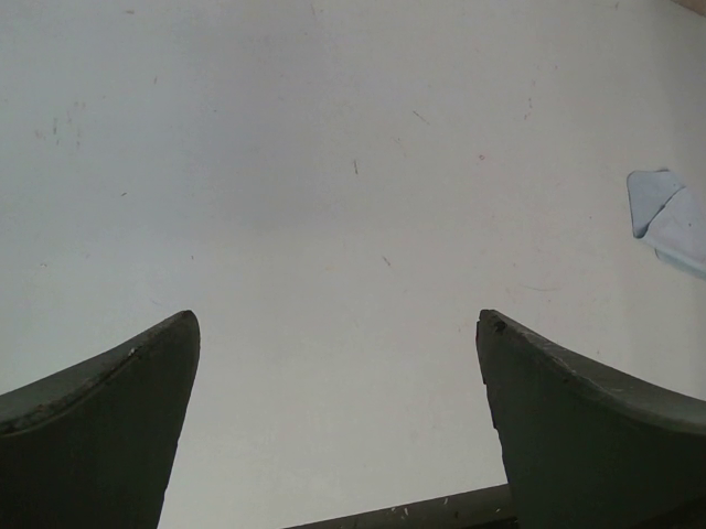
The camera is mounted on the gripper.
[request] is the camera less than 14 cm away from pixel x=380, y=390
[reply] No
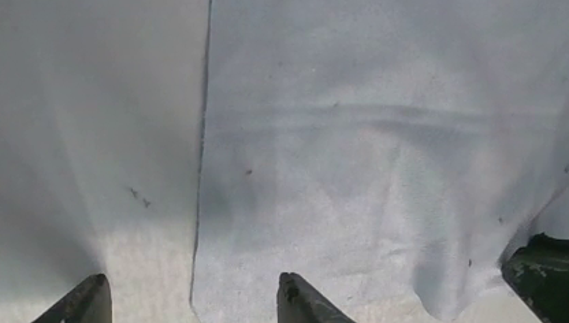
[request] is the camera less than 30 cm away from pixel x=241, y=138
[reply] Yes
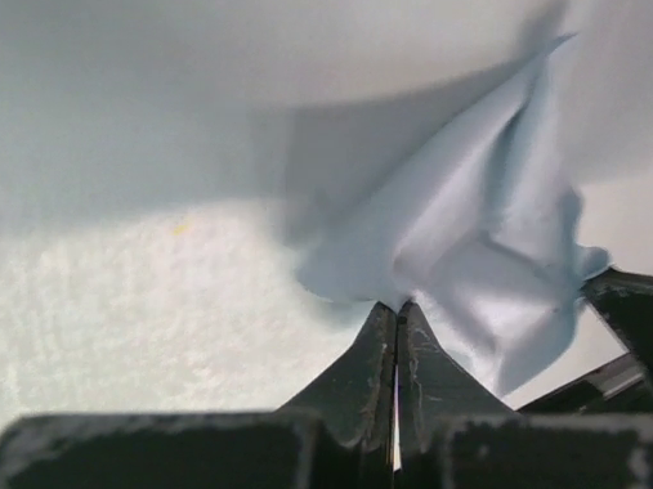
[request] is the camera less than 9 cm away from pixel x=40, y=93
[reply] No
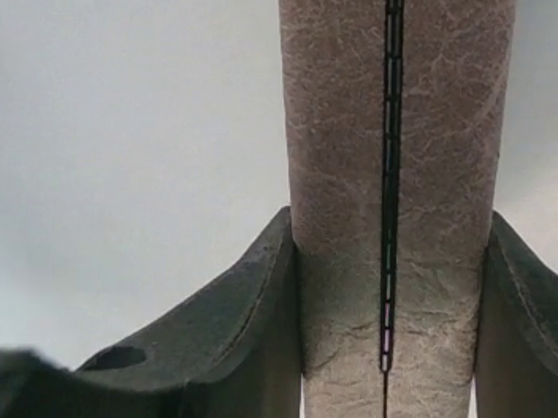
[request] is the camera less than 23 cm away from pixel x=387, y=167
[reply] Yes
